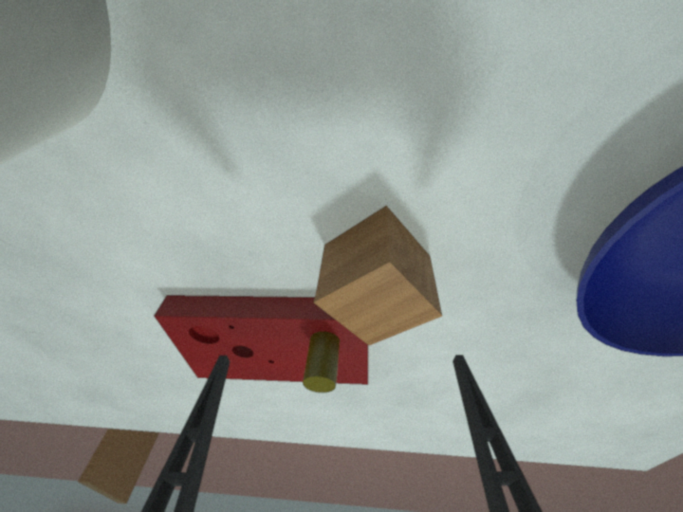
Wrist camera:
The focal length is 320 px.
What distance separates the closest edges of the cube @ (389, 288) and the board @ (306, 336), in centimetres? 1.0
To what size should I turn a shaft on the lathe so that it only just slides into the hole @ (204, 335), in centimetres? 2.1
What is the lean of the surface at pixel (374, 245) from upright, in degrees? 0
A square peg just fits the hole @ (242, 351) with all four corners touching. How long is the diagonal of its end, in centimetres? 1.6
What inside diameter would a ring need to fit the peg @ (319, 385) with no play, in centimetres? 2.0
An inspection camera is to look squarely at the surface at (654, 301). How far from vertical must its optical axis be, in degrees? 36
